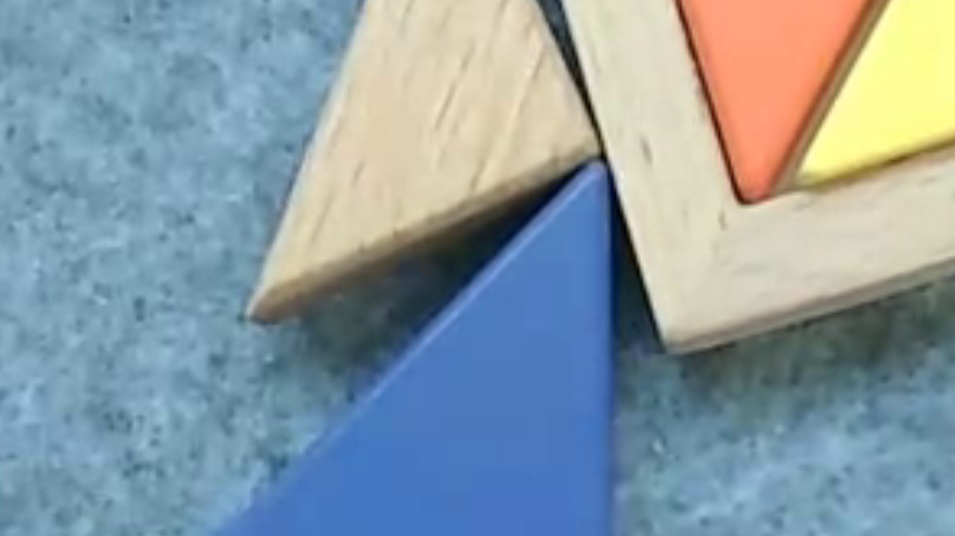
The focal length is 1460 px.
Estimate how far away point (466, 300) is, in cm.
12.4
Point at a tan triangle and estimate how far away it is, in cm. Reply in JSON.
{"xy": [453, 115], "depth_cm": 12.5}
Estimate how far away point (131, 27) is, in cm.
13.9
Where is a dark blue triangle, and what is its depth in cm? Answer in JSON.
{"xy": [446, 514], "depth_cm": 12.2}
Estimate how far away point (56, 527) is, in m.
0.138
